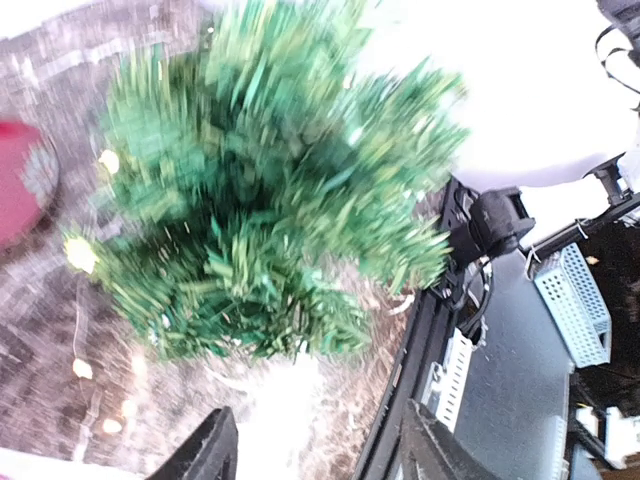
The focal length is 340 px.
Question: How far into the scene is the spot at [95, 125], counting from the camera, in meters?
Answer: 0.321 m

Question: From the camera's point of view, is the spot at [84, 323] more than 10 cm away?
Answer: Yes

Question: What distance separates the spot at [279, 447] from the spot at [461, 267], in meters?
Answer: 0.362 m

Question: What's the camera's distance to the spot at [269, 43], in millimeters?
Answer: 102 mm

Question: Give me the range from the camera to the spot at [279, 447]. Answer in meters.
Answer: 0.272 m

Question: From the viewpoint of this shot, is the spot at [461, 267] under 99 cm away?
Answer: Yes

